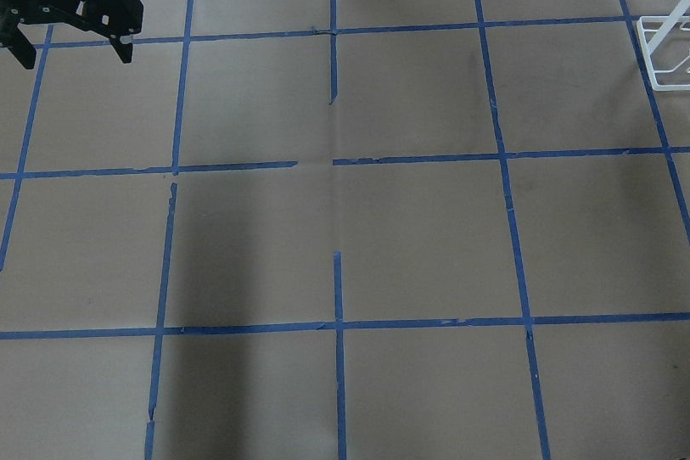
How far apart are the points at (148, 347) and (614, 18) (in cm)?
87.2
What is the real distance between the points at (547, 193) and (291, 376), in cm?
43.7
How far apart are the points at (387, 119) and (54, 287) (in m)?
0.538
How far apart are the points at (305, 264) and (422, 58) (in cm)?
38.3
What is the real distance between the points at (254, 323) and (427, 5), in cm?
58.5
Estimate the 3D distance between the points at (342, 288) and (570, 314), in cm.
30.0
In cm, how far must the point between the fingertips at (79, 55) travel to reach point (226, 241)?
36.5
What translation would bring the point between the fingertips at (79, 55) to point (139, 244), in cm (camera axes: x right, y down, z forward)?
-3.4, 21.4, 29.4
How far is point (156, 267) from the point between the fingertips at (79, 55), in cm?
36.8
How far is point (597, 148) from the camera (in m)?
0.869
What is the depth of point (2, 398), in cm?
76.9
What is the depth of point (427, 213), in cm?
84.0
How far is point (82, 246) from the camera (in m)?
0.855
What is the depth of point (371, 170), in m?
0.874
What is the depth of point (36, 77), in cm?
98.1
